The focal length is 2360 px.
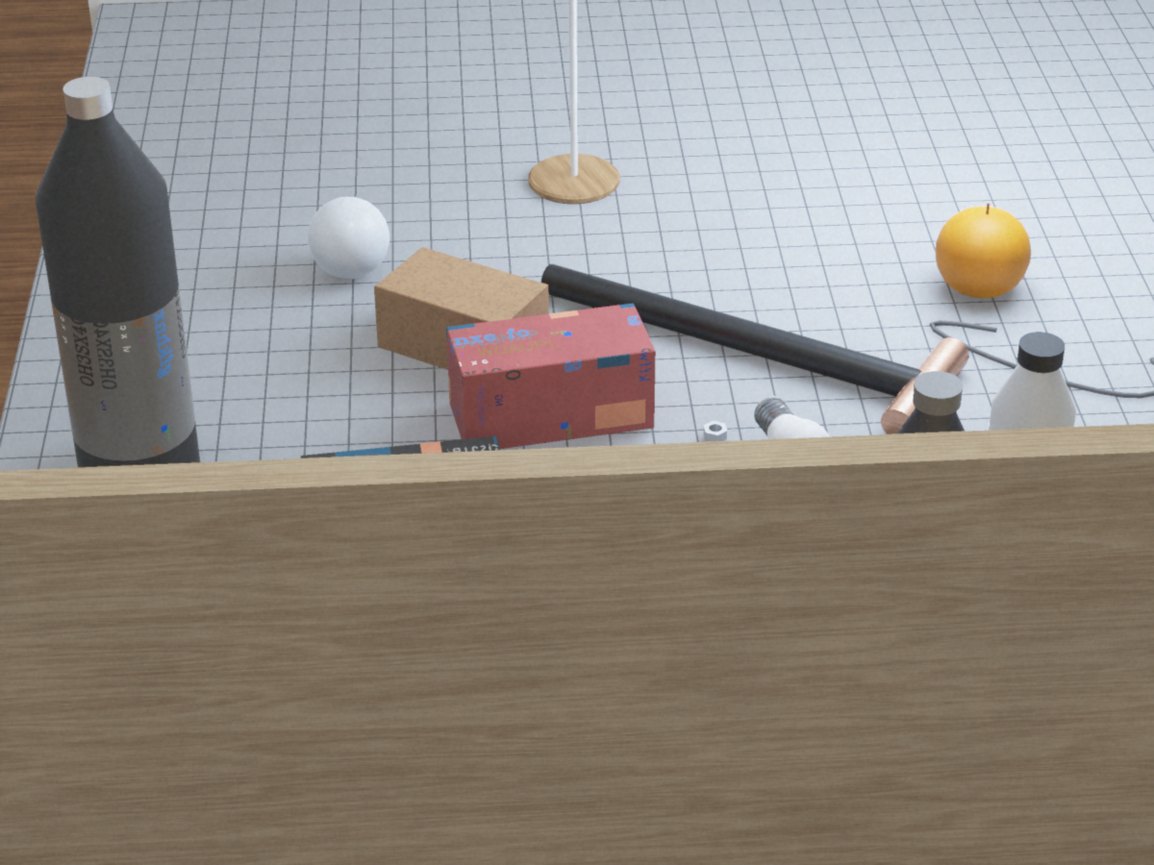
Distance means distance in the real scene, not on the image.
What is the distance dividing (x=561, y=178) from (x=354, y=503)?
44.37 inches

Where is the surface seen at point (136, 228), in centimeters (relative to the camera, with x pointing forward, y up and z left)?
(156.7, 13.6, 29.3)

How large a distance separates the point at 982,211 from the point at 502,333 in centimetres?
41.7

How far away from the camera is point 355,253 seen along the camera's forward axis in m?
1.898

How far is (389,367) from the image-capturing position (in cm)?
183.2

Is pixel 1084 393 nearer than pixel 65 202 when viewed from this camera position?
No

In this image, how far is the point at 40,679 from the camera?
1.005 metres

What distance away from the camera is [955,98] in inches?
86.32

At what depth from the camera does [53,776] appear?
1.038 meters

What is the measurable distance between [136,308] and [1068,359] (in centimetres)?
72.2

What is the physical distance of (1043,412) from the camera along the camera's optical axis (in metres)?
1.555

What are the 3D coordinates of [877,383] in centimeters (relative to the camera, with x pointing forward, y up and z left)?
(178.6, 3.7, -22.8)

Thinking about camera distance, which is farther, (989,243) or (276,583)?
(989,243)

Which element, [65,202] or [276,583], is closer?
[276,583]

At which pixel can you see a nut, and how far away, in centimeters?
[714, 432], 174.5 centimeters

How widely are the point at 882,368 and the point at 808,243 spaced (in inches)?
8.98

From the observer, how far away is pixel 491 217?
201.9 centimetres

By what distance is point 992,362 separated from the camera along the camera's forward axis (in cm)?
183.3
